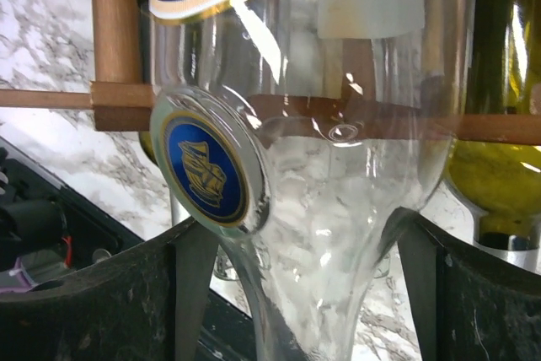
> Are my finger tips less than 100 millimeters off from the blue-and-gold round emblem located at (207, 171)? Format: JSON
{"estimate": true}
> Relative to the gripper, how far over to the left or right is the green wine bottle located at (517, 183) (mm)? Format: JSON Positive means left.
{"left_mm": -91}
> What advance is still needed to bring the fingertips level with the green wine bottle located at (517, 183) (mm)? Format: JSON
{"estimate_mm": 16}
